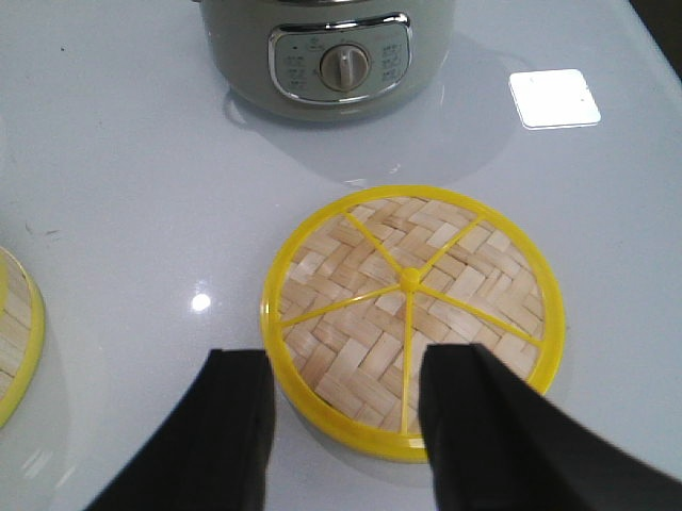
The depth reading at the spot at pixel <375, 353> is 355mm.
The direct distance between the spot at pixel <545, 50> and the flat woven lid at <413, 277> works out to 362mm.
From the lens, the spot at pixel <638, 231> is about 442mm away.
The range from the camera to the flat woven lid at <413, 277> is 367mm.
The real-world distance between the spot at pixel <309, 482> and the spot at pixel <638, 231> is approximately 332mm.
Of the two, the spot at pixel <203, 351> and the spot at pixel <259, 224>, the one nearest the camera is the spot at pixel <203, 351>.
